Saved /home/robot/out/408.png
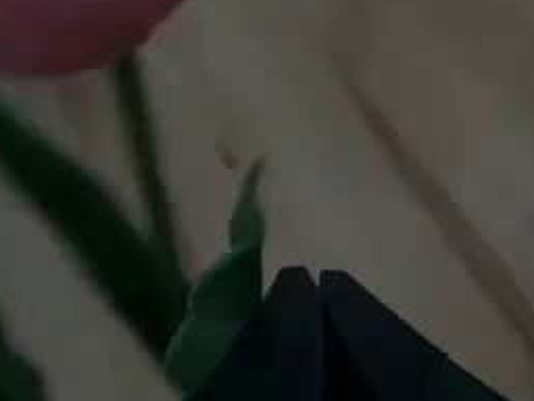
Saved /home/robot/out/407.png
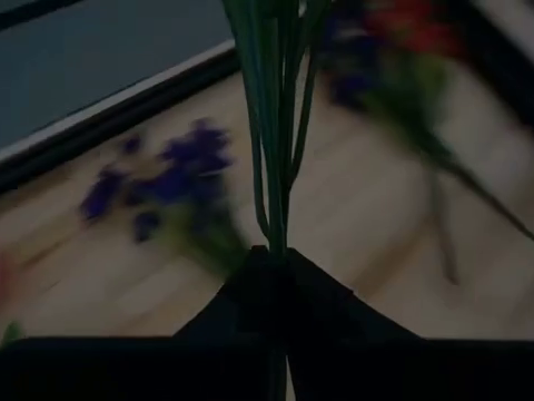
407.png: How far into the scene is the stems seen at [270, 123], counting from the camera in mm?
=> 100
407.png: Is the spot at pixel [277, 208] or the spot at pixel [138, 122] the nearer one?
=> spot at pixel [277, 208]
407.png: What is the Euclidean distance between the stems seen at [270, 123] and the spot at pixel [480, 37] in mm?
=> 535
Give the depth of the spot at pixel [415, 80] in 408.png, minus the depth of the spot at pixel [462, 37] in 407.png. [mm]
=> -137
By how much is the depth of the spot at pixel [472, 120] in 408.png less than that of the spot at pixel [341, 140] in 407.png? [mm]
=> 67
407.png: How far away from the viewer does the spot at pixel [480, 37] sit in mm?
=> 504
